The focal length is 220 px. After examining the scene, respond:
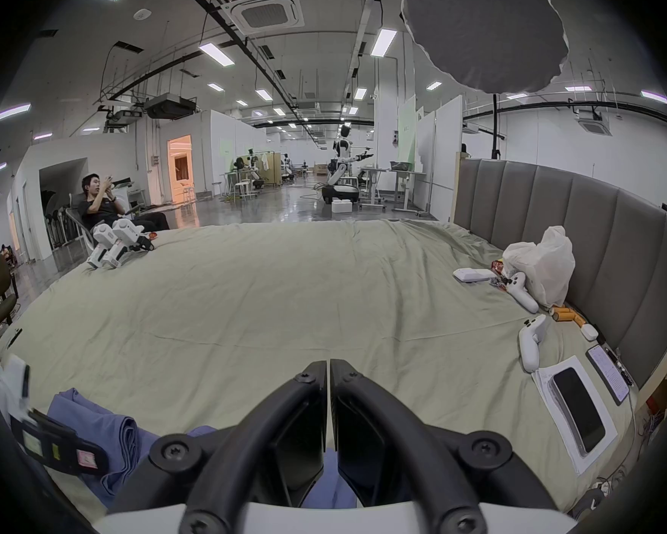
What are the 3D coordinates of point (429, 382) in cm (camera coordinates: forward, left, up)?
(25.1, -13.3, -15.9)

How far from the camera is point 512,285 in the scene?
43.5cm

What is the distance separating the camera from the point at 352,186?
3.953m

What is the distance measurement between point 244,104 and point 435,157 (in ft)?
21.850

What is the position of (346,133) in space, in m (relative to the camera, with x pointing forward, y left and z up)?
(3.585, -0.244, 2.523)

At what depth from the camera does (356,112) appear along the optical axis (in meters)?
5.958

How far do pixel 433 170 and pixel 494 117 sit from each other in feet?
7.064

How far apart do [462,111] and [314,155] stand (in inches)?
209.52

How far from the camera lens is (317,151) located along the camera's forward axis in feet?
20.703

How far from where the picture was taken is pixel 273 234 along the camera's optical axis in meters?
0.826

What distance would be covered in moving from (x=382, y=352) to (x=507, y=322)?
0.290 metres

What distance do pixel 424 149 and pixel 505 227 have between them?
10.848ft

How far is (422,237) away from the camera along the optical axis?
2.566ft

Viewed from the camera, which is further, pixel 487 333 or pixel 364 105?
pixel 364 105

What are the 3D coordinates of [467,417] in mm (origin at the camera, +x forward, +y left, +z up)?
(193, -169, -189)

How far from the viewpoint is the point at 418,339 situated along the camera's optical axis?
12.87 inches

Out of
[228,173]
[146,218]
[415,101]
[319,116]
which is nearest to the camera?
[146,218]

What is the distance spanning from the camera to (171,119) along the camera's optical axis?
4.619 meters

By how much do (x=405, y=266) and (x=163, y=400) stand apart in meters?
0.595

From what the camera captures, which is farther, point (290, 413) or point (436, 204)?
point (436, 204)

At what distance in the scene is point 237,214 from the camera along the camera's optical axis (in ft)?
12.375

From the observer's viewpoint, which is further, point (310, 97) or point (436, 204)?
point (310, 97)

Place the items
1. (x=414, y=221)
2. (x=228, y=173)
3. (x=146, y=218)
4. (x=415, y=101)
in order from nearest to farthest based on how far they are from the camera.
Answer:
(x=414, y=221)
(x=146, y=218)
(x=415, y=101)
(x=228, y=173)
